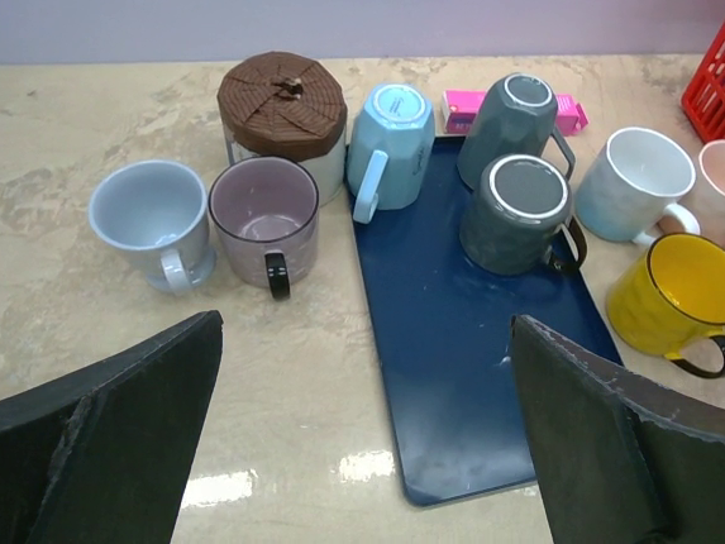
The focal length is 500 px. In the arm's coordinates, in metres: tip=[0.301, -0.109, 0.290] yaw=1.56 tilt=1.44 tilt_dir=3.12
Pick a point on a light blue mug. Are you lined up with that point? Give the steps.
Light blue mug: pixel (392, 132)
Spot straight below the gripper: (345, 478)
Gap right in the picture ≈ 0.026 m
Gap up in the picture ≈ 0.258 m
Picture right, in the arm's axes = (cos(yaw), sin(yaw)) = (cos(1.56), sin(1.56)) = (0.011, 1.000)
Picture up, in the arm's axes = (-sin(yaw), cos(yaw)) = (-1.000, 0.011)
Move = gap right × picture right + gap up × picture up = 0.026 × (0.011, 1.000) + 0.258 × (-1.000, 0.011) = (-0.258, 0.029) m
Goal = tip + move = (0.301, -0.109) + (-0.258, 0.029) = (0.043, -0.080) m
Length of the move = √((-0.258)² + 0.029²) = 0.260 m
Lined up (within 0.02 m)? 0.260 ≥ 0.02, so no
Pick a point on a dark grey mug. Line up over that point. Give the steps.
Dark grey mug: pixel (519, 208)
Spot straight below the gripper: (345, 478)
Gap right in the picture ≈ 0.137 m
Gap up in the picture ≈ 0.200 m
Picture right, in the arm's axes = (cos(yaw), sin(yaw)) = (cos(1.56), sin(1.56)) = (0.011, 1.000)
Picture up, in the arm's axes = (-sin(yaw), cos(yaw)) = (-1.000, 0.011)
Move = gap right × picture right + gap up × picture up = 0.137 × (0.011, 1.000) + 0.200 × (-1.000, 0.011) = (-0.198, 0.139) m
Goal = tip + move = (0.301, -0.109) + (-0.198, 0.139) = (0.103, 0.030) m
Length of the move = √((-0.198)² + 0.139²) = 0.242 m
Lined up before the move (within 0.02 m)? 0.242 ≥ 0.02, so no
